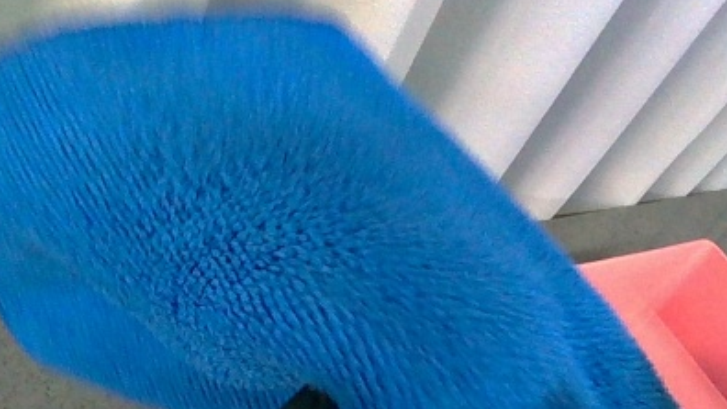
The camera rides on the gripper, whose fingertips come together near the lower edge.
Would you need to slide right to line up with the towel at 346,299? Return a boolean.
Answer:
False
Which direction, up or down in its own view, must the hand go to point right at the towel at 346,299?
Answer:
Up.
